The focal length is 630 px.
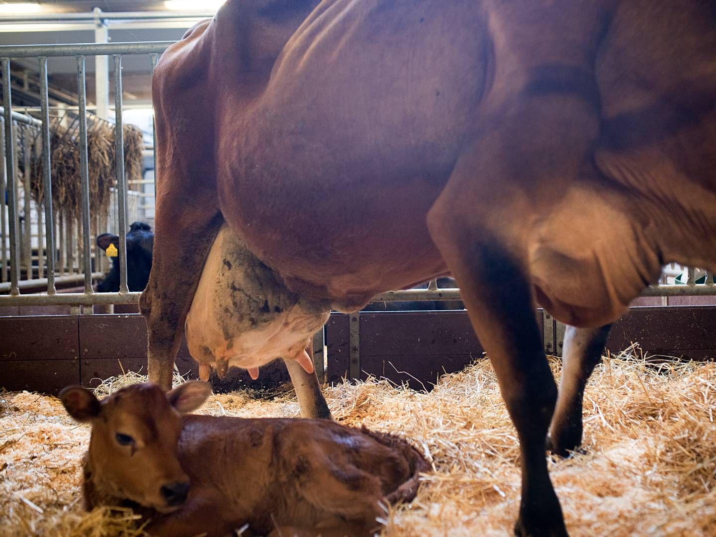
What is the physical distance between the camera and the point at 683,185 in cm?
150

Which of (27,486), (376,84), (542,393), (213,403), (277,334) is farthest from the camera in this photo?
(213,403)

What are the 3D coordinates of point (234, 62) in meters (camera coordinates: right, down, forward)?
(-0.47, -0.79, 2.40)

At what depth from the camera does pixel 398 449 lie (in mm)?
2096

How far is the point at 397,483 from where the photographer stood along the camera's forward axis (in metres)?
1.97

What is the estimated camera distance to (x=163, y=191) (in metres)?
2.83

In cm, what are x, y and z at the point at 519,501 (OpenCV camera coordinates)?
(46, 66, 178)

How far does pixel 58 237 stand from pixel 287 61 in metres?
8.17

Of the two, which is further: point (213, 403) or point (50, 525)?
point (213, 403)

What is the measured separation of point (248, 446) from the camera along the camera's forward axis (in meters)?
1.98

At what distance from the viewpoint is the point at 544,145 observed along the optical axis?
149 cm

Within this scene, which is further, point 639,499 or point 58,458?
point 58,458

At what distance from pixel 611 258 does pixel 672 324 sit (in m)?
2.71

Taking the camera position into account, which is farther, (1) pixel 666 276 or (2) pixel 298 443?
(1) pixel 666 276

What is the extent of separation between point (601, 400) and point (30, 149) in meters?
6.61

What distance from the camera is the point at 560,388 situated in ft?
8.05

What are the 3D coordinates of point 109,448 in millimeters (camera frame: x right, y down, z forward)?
(-716, 518, 1802)

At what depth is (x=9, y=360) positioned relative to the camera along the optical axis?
4.06 m

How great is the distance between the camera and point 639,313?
398 cm

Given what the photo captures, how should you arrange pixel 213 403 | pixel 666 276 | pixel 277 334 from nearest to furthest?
pixel 277 334 < pixel 213 403 < pixel 666 276

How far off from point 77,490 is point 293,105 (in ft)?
5.22

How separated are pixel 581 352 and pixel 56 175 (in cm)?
721

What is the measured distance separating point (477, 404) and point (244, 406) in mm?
1497
